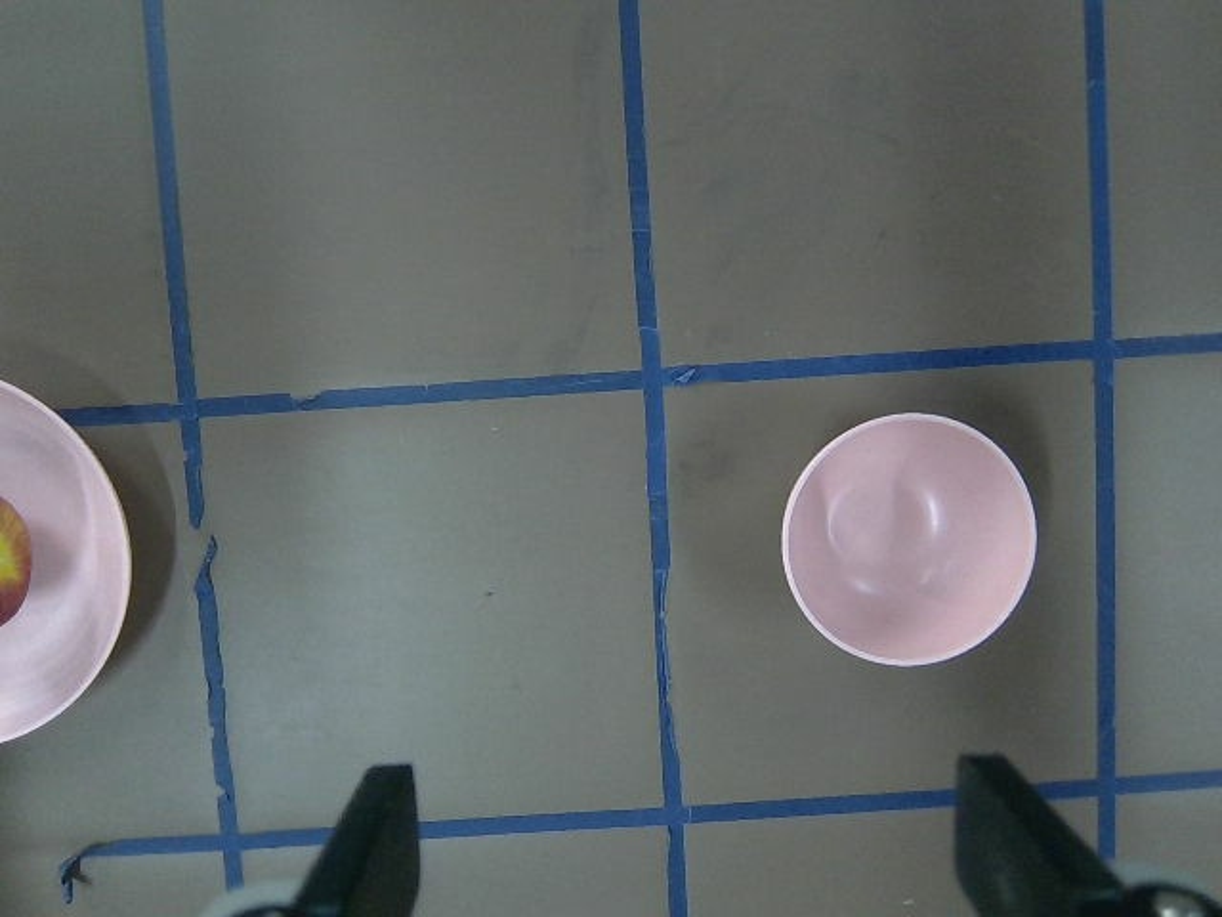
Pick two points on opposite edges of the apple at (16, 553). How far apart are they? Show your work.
True size ≈ 5.1 cm
Edges: (16, 511), (16, 612)
Size in pixels = 612 - 511 = 101 px
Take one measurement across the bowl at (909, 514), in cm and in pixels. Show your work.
True size ≈ 12.0 cm
Edges: (909, 413), (909, 665)
Size in pixels = 665 - 413 = 252 px
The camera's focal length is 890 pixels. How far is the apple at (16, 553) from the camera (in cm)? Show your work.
Depth = focal length · true size / size in pixels = 890 · 5.1 / 101 = 44.9 cm
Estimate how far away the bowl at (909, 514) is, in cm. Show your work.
Depth = focal length · true size / size in pixels = 890 · 12.0 / 252 = 42.4 cm
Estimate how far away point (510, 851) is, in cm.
48.4
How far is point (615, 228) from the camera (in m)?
0.45
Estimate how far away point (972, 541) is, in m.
0.45
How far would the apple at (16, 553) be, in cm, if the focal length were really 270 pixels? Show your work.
Depth = focal length · true size / size in pixels = 270 · 5.1 / 101 = 13.6 cm
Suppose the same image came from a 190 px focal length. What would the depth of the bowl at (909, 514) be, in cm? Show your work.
Depth = focal length · true size / size in pixels = 190 · 12.0 / 252 = 9.0 cm
